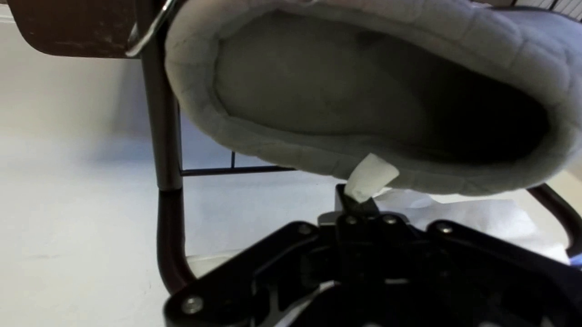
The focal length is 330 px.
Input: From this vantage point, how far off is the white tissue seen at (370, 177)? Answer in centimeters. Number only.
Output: 15.3
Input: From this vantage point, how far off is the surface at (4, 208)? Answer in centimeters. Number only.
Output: 50.4
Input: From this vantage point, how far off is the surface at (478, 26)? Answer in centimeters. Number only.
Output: 11.8
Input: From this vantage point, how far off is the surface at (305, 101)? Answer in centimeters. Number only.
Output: 15.2
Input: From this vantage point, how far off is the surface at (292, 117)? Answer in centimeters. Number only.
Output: 15.6
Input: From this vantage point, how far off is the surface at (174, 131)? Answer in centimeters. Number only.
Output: 17.5
